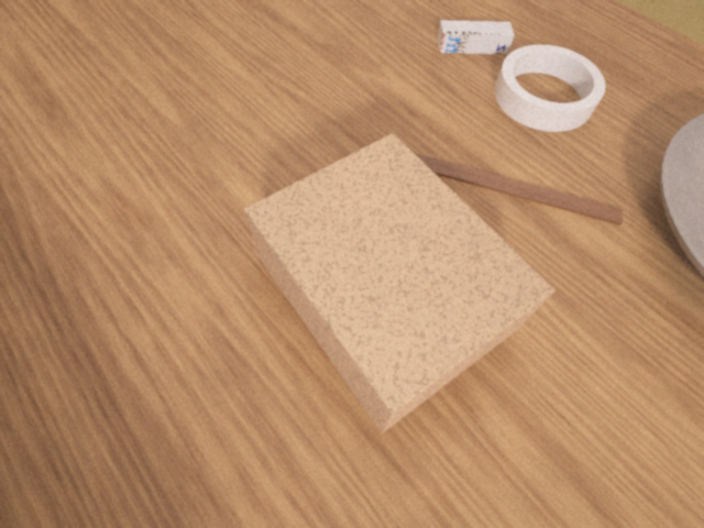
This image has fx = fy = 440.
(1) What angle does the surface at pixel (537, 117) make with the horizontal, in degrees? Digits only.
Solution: 90
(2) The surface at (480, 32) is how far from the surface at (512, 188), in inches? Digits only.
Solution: 7
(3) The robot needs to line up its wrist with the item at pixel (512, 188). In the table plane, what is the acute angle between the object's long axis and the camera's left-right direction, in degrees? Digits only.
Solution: 19
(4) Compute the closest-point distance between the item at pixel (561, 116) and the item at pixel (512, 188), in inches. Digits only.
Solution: 3
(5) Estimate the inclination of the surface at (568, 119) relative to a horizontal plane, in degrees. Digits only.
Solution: 90
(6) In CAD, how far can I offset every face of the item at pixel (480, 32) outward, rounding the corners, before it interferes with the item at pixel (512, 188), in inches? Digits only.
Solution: 6
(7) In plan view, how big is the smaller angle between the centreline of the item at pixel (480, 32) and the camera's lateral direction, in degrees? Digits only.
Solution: 0
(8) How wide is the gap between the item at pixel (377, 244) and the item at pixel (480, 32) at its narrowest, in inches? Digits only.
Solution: 8
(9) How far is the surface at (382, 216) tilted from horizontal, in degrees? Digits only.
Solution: 0
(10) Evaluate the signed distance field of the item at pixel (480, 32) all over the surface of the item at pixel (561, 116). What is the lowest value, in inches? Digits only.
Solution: 1
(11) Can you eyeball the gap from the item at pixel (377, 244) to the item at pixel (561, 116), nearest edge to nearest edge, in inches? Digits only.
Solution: 6
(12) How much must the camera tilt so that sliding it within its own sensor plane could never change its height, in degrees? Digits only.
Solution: 30
